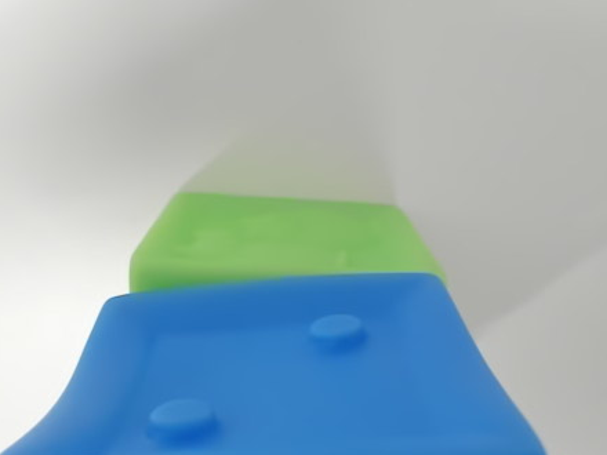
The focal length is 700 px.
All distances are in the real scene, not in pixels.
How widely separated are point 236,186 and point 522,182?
0.218ft

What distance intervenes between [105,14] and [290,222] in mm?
61

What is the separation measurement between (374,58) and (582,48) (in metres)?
0.046

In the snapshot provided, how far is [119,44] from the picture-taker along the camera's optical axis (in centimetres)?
15.5

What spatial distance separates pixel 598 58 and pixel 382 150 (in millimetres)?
51

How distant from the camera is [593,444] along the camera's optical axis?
0.182 metres

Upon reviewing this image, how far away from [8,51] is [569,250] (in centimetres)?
13.6

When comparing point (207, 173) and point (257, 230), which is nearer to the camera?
point (257, 230)

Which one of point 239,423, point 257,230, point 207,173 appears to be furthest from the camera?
point 207,173

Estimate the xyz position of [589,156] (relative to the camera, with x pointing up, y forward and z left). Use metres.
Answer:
(0.016, 0.163, -0.066)

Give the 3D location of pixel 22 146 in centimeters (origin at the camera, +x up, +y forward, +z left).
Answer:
(1.8, 16.0, 6.4)

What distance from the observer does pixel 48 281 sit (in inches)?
6.63

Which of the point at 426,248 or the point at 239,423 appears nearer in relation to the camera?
the point at 239,423

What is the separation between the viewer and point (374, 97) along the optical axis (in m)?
0.159

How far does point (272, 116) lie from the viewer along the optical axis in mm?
160

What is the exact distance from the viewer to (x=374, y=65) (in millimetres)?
157

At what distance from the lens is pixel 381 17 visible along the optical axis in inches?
6.10

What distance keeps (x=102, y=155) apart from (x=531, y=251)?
104 millimetres

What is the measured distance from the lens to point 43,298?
17.0cm

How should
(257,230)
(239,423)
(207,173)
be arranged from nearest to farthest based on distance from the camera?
(239,423)
(257,230)
(207,173)

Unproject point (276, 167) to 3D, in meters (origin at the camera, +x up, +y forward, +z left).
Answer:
(0.014, 0.163, 0.006)

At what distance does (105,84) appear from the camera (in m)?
0.157

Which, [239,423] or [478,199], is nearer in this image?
[239,423]
